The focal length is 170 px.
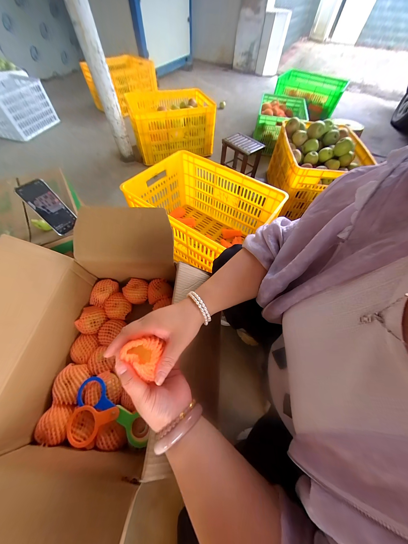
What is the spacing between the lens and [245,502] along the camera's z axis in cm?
18.8

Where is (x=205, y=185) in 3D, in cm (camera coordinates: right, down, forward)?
(1.0, -47.8, 97.0)

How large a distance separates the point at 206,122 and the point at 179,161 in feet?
2.24

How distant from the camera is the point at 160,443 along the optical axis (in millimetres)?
221

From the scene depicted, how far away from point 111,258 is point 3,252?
22.7 cm

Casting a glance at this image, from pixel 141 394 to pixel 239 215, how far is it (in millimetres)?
924

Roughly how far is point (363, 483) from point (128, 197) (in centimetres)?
88.4

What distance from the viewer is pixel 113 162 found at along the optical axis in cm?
135.0

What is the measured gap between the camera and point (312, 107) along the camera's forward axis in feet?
5.84

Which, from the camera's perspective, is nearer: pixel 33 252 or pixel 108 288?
pixel 33 252

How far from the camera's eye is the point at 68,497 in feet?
0.87

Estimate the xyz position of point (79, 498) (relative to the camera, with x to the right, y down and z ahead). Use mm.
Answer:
(-192, 348, 268)

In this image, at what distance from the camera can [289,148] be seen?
1.00 meters

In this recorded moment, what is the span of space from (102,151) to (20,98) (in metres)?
0.63

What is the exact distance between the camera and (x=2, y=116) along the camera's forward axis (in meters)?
1.32

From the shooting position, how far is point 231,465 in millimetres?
213

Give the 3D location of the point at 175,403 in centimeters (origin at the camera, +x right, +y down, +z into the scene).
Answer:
(-4.0, 18.4, 24.5)

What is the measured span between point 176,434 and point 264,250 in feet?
1.00

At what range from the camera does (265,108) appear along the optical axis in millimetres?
1638

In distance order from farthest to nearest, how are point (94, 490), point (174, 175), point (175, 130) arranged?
point (175, 130) → point (174, 175) → point (94, 490)

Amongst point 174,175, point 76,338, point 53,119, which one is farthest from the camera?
point 53,119

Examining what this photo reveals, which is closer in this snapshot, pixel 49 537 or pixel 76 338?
pixel 49 537

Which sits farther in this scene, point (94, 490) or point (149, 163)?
point (149, 163)
